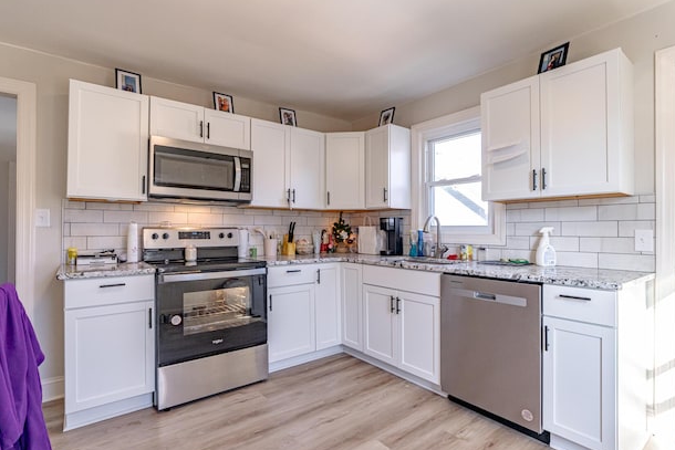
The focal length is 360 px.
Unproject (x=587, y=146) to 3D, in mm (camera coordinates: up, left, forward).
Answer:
(443, -1406, 2052)

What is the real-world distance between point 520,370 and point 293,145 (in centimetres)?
250

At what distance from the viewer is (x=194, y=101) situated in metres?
3.11

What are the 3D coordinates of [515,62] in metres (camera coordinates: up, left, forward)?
(1.20, -1.30, 2.67)

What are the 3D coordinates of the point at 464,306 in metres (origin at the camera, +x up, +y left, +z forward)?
(-0.51, -0.79, 2.26)

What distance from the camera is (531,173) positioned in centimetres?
228

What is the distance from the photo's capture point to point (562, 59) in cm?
224

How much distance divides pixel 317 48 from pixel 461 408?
101 inches

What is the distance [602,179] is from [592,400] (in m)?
1.14

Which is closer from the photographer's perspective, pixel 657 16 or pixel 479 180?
pixel 657 16

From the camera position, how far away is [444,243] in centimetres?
317

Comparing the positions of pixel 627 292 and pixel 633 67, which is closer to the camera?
pixel 627 292

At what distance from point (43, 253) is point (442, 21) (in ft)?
9.95

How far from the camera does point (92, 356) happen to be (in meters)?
2.12

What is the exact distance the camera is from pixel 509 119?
238 cm

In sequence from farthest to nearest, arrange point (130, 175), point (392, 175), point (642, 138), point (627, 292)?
1. point (392, 175)
2. point (130, 175)
3. point (642, 138)
4. point (627, 292)

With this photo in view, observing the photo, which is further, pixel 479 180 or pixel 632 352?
pixel 479 180

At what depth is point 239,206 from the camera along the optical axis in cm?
313

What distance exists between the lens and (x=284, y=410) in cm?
230

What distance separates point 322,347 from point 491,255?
1.59 meters

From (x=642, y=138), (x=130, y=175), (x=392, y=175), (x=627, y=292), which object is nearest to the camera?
(x=627, y=292)

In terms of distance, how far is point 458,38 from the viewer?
7.68 feet

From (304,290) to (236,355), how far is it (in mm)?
742
